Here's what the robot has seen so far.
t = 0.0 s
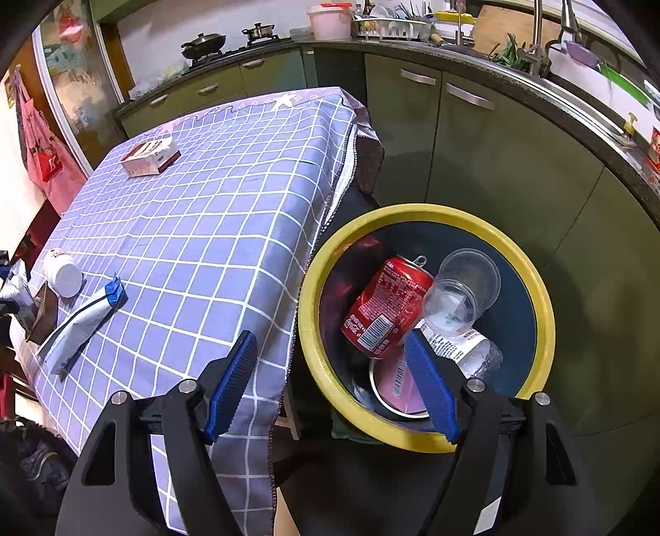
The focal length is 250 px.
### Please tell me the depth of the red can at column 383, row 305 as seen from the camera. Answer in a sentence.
The red can at column 383, row 305 is at a depth of 26.7 centimeters.

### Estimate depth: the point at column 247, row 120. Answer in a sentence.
The distance from the camera to the point at column 247, row 120 comes out to 34.5 centimeters.

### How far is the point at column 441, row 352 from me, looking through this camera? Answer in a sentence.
The point at column 441, row 352 has a depth from the camera of 21.9 centimeters.

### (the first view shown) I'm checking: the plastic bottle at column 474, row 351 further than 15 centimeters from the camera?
yes

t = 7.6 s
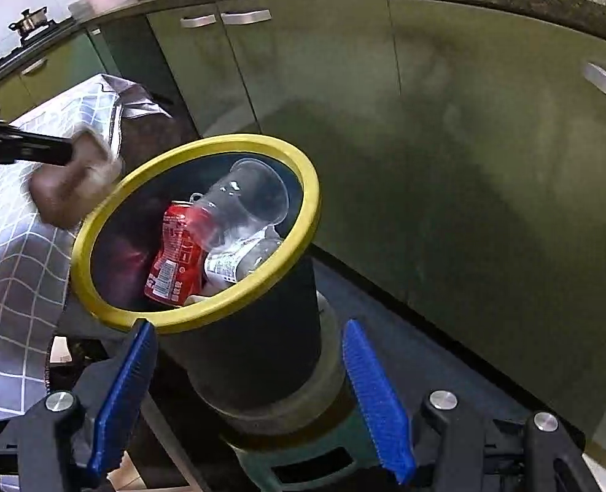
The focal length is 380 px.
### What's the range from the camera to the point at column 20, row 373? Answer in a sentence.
The point at column 20, row 373 lies at roughly 19.4 centimeters from the camera.

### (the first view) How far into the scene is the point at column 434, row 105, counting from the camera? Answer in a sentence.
The depth of the point at column 434, row 105 is 48.6 centimeters.

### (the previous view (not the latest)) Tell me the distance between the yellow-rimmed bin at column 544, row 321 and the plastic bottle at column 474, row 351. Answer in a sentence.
The distance separating the yellow-rimmed bin at column 544, row 321 and the plastic bottle at column 474, row 351 is roughly 7.5 centimeters.

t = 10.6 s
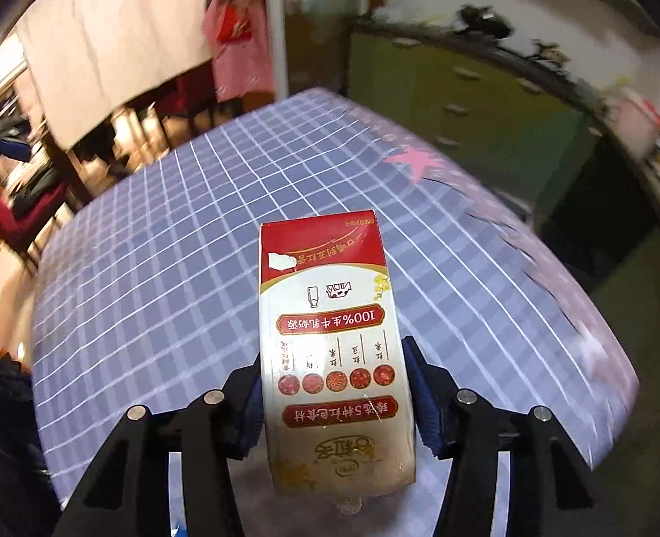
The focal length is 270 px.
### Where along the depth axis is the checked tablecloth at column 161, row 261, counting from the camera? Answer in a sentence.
From the viewpoint of this photo, the checked tablecloth at column 161, row 261 is 22.3 centimeters away.

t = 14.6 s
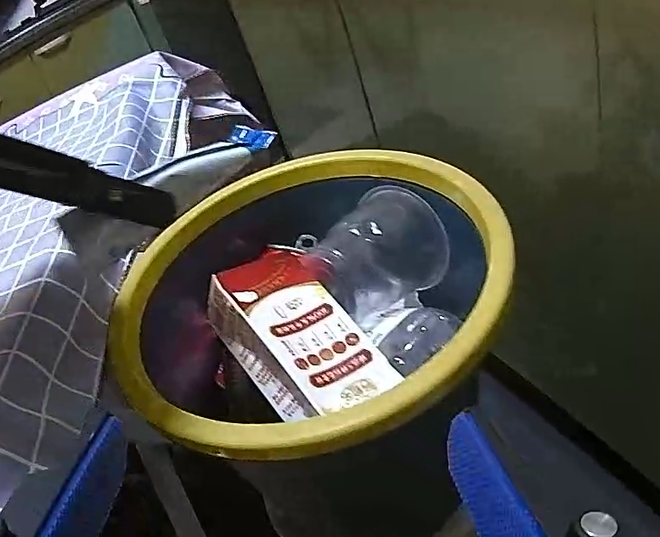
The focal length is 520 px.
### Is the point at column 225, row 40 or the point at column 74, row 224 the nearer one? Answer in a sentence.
Between the point at column 74, row 224 and the point at column 225, row 40, the nearer to the camera turns out to be the point at column 74, row 224.

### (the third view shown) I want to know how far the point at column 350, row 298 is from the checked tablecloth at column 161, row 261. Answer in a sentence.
The real-world distance between the point at column 350, row 298 and the checked tablecloth at column 161, row 261 is approximately 20.9 centimeters.

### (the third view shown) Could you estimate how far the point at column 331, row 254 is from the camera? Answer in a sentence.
From the look of it, the point at column 331, row 254 is 10.3 centimeters from the camera.

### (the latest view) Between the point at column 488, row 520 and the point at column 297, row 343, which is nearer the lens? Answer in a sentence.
When the point at column 297, row 343 and the point at column 488, row 520 are compared by distance to the camera, the closer is the point at column 488, row 520.

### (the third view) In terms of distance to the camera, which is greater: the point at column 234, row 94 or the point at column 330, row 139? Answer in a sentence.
Between the point at column 330, row 139 and the point at column 234, row 94, the one that lies farther from the camera is the point at column 234, row 94.

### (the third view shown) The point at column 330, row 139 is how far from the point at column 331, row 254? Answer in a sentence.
distance from the point at column 331, row 254 to the point at column 330, row 139 is roughly 25.5 centimeters

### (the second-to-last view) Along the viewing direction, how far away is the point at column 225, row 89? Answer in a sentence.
The camera sees the point at column 225, row 89 at a depth of 92.8 centimeters.

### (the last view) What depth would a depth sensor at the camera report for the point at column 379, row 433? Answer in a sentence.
Measured from the camera, the point at column 379, row 433 is 20.2 centimeters away.

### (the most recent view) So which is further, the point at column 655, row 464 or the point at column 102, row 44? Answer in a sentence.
Of the point at column 655, row 464 and the point at column 102, row 44, the one with the larger depth is the point at column 102, row 44.

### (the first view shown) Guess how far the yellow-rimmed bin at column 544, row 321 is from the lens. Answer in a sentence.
The camera is separated from the yellow-rimmed bin at column 544, row 321 by 16.4 centimeters.

